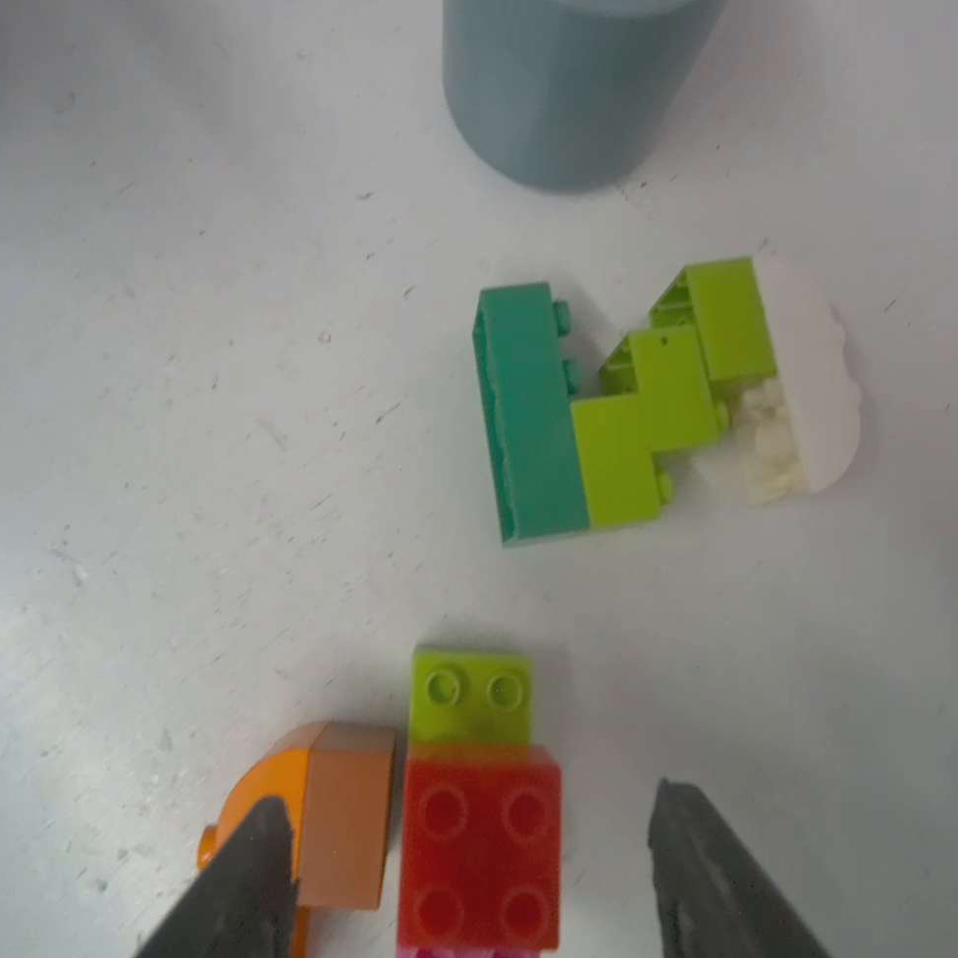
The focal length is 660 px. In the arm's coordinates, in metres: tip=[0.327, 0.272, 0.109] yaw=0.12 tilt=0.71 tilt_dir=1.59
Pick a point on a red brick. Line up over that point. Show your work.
Red brick: at (480, 849)
Where the gripper would land: (438, 764)
Gap right in the image ≈ 0.008 m
Gap up in the image ≈ -0.014 m
Image right, in the arm's axes = (cos(yaw), sin(yaw)) = (cos(0.12), sin(0.12)) = (0.993, 0.120)
Image up, in the arm's axes = (-sin(yaw), cos(yaw)) = (-0.120, 0.993)
Move = gap right × image right + gap up × image up = 0.008 × (0.993, 0.120) + (-0.014) × (-0.120, 0.993) = (0.010, -0.013) m
Goal = tip + move = (0.327, 0.272) + (0.010, -0.013) = (0.337, 0.259) m
Distance to move = √(0.010² + (-0.013)²) = 0.016 m
Lined up to begin with (within 0.02 m)? 0.016 < 0.02, so yes
